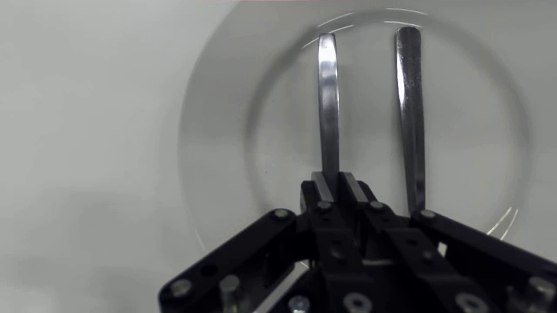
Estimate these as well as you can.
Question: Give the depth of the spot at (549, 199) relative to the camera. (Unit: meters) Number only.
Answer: 0.179

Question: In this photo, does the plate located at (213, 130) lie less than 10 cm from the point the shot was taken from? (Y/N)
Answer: N.

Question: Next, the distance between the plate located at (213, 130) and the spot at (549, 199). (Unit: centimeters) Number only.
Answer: 20.9

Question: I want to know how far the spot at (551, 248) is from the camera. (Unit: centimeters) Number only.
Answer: 17.5

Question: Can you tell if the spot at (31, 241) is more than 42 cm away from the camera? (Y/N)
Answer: N.

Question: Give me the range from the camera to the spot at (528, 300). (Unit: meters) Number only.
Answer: 0.085

